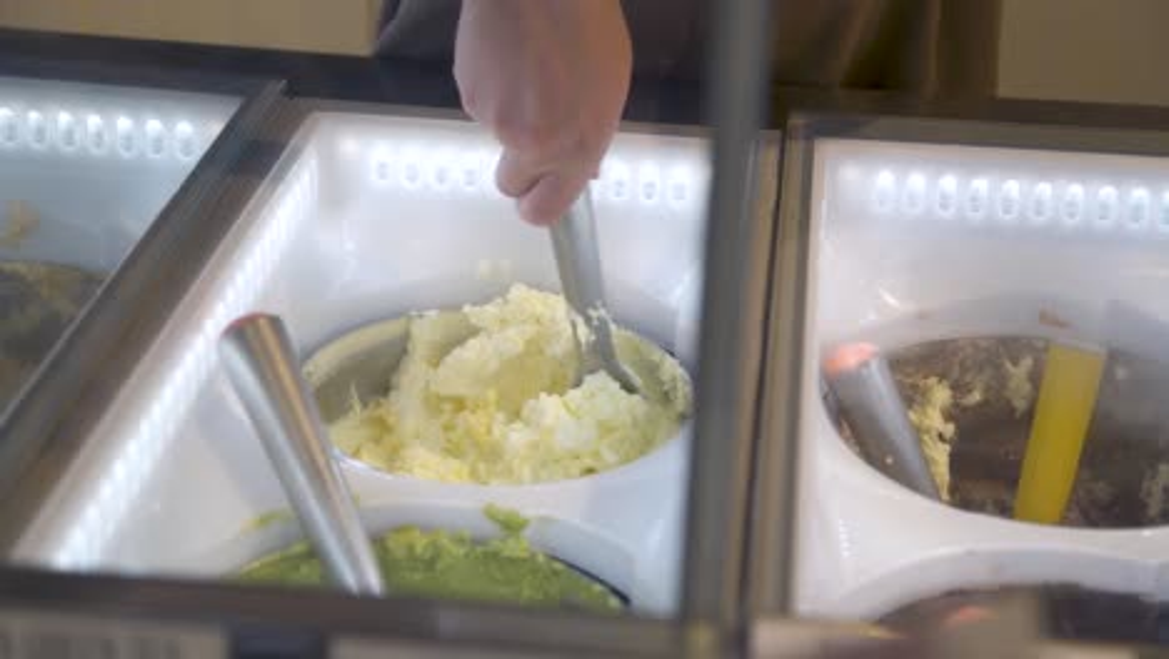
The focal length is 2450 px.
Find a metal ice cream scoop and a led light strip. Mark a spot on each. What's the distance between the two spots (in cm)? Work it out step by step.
Metal ice cream scoop: pixel (298, 448), depth ≈ 117.2 cm
Led light strip: pixel (186, 380), depth ≈ 128.3 cm
Difference in the image plane ≈ 7.8 cm
Depth difference = 128.3 - 117.2 = 11.1 cm
Distance = √(difference in the image plane² + depth difference²) = √(7.8² + 11.1²) = 13.6 cm
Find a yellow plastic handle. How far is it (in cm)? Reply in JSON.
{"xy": [1057, 433], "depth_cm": 142.0}
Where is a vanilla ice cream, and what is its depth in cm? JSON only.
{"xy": [513, 400], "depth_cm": 146.2}
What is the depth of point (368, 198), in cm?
151.4
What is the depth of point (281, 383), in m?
1.181
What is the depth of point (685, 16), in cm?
171.4
